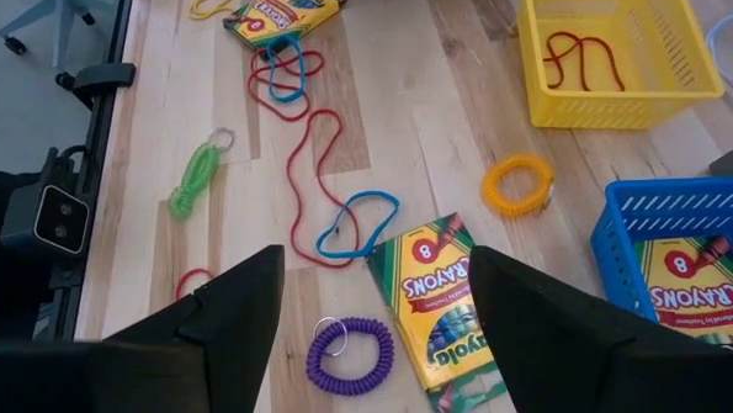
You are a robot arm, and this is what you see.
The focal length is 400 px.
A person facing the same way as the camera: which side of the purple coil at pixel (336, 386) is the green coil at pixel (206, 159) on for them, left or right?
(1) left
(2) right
(1) left
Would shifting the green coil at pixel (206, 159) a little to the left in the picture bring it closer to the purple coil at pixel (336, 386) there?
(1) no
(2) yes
(1) no
